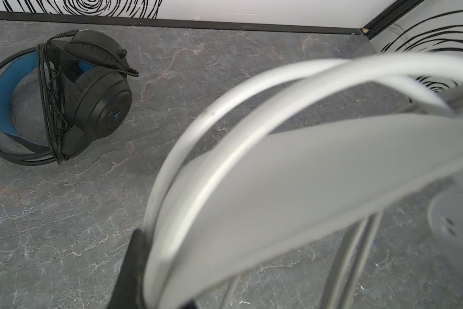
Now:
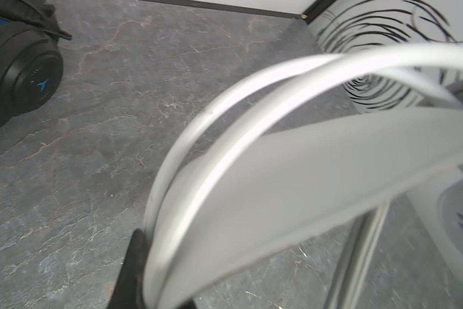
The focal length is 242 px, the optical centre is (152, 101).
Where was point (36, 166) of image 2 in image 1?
[110, 183]
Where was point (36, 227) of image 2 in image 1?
[111, 234]
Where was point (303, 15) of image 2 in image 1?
[364, 29]
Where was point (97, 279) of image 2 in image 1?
hidden
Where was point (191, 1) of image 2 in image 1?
[241, 24]
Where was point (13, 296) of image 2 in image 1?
[95, 289]
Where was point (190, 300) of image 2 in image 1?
on the gripper
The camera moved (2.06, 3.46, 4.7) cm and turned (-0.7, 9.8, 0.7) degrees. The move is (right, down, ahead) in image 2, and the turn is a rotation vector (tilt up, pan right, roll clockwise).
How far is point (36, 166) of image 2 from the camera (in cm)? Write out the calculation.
In image 1: (110, 183)
Lens distortion: small, but non-square pixels can throw off triangulation
Depth by eye ~ 29.5 cm
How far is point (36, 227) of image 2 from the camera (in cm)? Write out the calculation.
In image 1: (111, 234)
Lens distortion: small, but non-square pixels can throw off triangulation
Depth by eye ~ 26.9 cm
